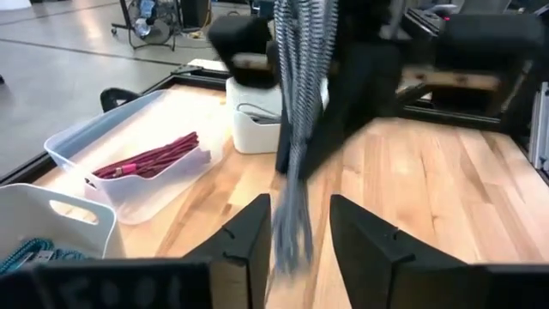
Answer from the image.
Work out how far left or right the white bin near x=31, y=220 is from the claw. I need it in cm. A rough figure will do. -> Estimate: 26 cm to the left.
Determine, in the wrist camera frame, whether the TCP must shift up or down to point straight at the white bin near x=31, y=220. -> In the picture, down.
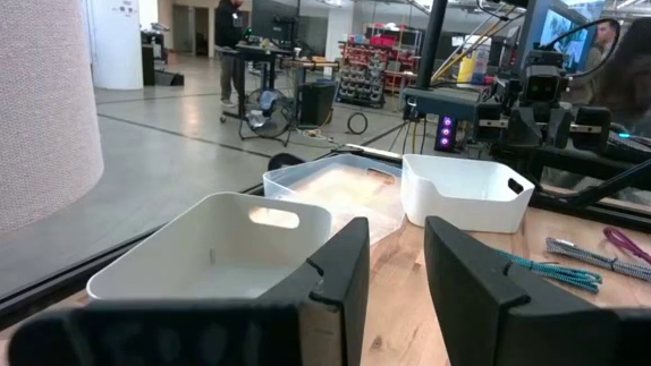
Work out how far left or right the white bin near x=455, y=198 is from the claw. I need it in cm. A rough figure will do. -> Estimate: 10 cm to the right.
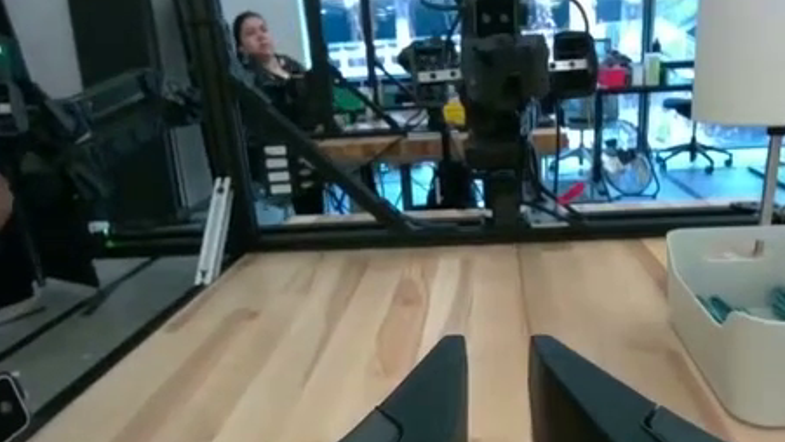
Work out how far left or right the white bin near x=749, y=350 is from the claw. I need it in cm. A rough figure will do. -> Estimate: 18 cm to the right.
